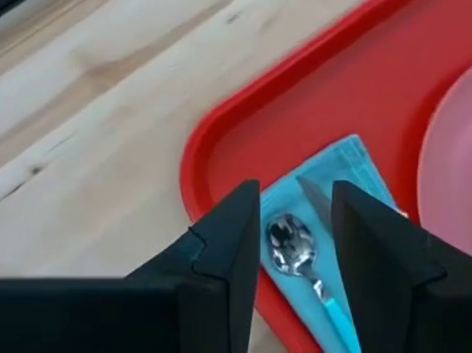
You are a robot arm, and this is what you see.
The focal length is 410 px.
From the end effector fingertips to the spoon at [292, 247] it is 226 mm.
